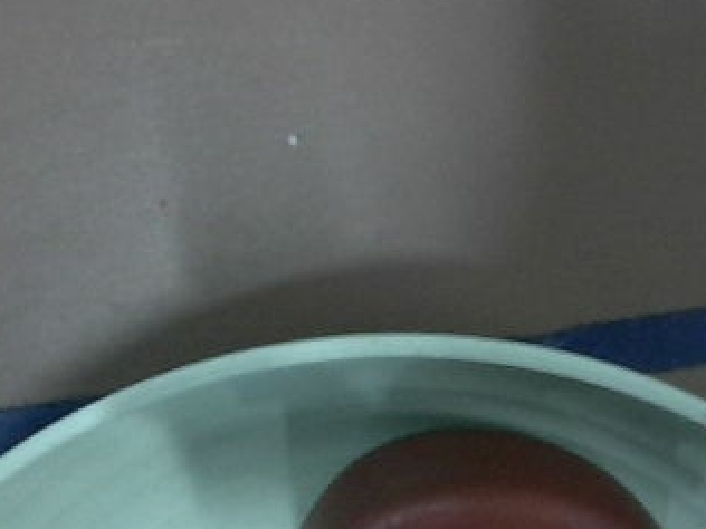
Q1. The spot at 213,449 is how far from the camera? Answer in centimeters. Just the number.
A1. 16.6

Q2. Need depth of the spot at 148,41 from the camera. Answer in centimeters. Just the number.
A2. 16.5

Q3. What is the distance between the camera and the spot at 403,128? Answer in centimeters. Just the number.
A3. 16.5

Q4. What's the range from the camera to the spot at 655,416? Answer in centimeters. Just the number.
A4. 15.1

